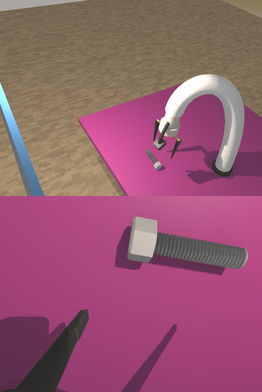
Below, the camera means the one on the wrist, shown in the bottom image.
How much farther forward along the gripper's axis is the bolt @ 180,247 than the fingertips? 6.6 cm
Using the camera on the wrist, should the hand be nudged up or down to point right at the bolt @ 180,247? Up
